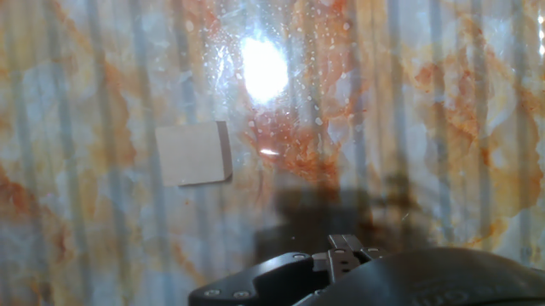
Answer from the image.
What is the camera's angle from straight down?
4 deg

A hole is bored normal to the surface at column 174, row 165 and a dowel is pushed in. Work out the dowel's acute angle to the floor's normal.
2 deg

